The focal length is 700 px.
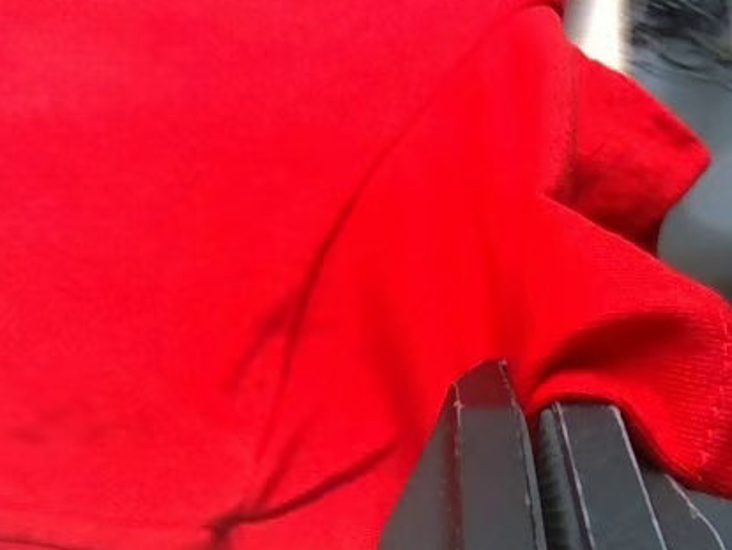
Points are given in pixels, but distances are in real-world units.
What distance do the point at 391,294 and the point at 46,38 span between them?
0.401 feet

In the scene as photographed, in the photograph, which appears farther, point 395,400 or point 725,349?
point 395,400

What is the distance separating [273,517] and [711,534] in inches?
2.81

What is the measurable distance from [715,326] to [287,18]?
158mm

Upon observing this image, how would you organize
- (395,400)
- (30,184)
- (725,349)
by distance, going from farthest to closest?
(30,184)
(395,400)
(725,349)

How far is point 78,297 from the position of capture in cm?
14.0

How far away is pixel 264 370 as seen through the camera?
129 millimetres

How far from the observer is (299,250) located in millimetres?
147

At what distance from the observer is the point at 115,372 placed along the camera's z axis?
0.13m

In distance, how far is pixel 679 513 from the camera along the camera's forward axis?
6.3 cm

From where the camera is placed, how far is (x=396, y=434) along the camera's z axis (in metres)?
0.11

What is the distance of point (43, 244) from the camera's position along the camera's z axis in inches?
5.85

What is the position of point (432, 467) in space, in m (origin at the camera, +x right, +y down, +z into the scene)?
(0.006, 0.019, 0.066)

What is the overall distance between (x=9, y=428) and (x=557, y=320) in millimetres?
96

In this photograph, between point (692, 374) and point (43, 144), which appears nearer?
point (692, 374)

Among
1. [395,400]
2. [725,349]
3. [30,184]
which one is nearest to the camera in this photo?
[725,349]

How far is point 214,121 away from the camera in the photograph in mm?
172

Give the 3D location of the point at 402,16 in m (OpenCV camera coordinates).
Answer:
(0.010, -0.070, 0.195)

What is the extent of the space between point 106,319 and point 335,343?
1.74 inches

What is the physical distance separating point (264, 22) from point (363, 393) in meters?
0.12

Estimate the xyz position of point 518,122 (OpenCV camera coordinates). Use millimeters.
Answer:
(30, -30, 137)

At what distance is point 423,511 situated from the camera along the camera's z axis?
62 mm

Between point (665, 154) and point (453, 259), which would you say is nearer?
point (453, 259)
